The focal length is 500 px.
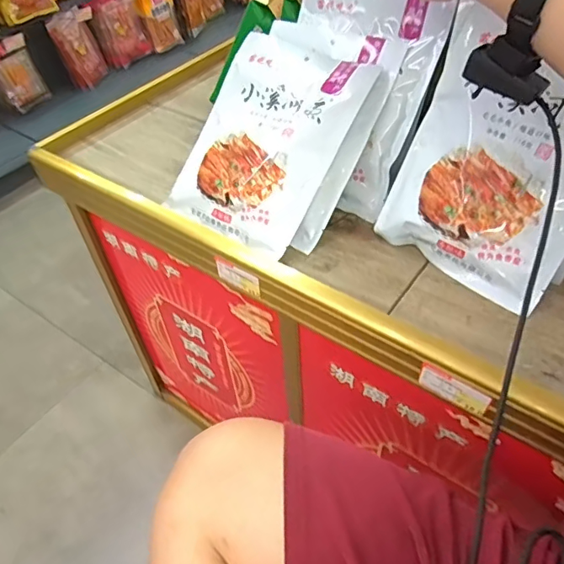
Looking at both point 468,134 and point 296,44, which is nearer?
point 468,134

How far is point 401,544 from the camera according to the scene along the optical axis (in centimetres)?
41.6

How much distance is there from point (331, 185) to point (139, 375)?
95.3cm

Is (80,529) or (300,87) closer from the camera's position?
(300,87)

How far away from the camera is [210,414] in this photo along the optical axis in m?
1.180

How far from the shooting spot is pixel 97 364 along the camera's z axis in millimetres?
1357

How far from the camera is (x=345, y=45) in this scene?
2.135 ft

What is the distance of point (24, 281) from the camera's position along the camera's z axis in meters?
1.579

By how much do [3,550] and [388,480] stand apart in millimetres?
976

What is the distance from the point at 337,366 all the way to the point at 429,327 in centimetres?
15.8

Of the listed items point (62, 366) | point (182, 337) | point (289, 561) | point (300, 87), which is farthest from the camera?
point (62, 366)

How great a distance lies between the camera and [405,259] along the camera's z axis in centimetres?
60.5

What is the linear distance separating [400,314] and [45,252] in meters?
1.451

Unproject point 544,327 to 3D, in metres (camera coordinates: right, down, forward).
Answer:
(0.272, 0.047, 0.522)

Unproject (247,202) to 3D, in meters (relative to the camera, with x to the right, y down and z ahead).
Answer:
(-0.043, -0.099, 0.624)

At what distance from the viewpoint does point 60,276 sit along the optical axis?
1597mm

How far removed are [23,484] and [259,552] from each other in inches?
38.28

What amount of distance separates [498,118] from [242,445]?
41.9 cm

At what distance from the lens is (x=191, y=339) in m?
0.926

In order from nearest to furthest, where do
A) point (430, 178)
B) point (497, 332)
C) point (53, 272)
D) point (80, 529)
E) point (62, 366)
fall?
point (497, 332) < point (430, 178) < point (80, 529) < point (62, 366) < point (53, 272)

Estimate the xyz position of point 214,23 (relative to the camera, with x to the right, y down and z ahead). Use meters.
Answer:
(-0.346, -1.322, 2.568)

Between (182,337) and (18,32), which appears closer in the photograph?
(182,337)

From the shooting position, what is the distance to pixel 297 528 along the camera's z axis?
0.415m
